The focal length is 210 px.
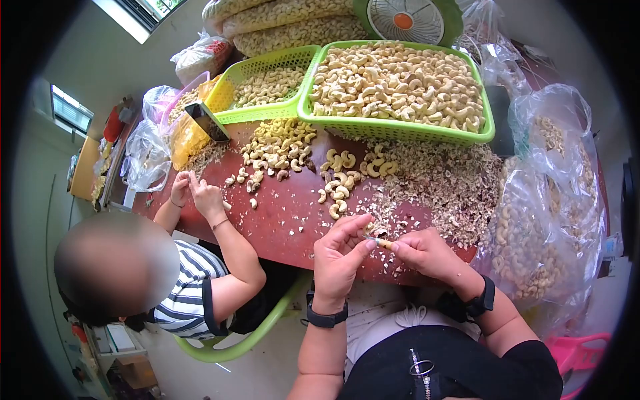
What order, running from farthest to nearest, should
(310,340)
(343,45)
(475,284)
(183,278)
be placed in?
(343,45) > (183,278) > (310,340) > (475,284)

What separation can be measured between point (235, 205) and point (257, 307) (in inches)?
11.06

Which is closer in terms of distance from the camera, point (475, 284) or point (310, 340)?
point (475, 284)

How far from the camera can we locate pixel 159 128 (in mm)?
582

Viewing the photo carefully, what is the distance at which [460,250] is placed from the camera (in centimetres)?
29.2

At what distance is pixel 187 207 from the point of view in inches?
17.79

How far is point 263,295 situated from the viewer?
483 mm

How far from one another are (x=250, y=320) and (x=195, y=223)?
0.997 ft

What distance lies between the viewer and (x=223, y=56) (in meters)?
0.60

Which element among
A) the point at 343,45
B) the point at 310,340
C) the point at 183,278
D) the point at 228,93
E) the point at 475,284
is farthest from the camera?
the point at 228,93

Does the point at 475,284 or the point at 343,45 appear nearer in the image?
the point at 475,284

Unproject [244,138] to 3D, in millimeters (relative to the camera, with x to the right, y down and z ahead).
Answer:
(-214, -186, 486)

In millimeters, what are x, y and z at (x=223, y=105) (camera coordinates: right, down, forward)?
(-315, -321, 517)

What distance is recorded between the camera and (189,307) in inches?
10.54

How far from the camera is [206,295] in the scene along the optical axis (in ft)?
0.99

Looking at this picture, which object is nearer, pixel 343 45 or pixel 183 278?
pixel 183 278

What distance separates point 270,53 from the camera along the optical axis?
0.45 m

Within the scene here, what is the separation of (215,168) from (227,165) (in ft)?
0.15

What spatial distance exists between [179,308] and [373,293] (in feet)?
1.29

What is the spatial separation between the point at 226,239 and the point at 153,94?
903mm

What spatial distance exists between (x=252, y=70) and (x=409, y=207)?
0.60 m

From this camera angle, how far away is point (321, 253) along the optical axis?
0.848 feet

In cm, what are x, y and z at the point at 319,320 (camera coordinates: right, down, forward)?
(-0.9, 15.7, 26.1)
